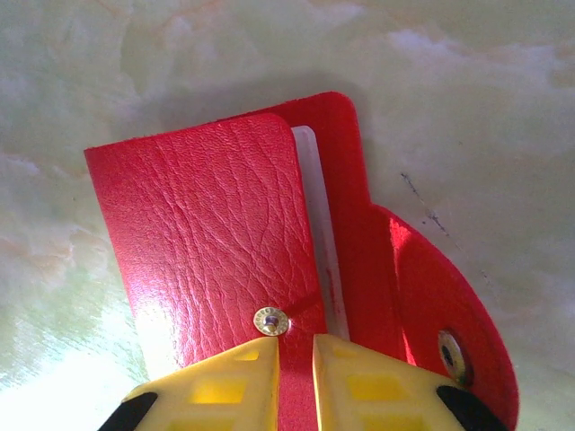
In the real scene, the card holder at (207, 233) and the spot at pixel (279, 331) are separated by three centimetres, point to point.
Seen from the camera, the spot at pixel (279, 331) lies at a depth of nine centimetres.
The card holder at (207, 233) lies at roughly nine centimetres from the camera.
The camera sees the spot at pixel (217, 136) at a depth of nine centimetres.
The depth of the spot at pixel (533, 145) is eight centimetres.
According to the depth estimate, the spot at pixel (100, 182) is ten centimetres from the camera.
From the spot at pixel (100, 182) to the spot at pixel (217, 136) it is four centimetres.
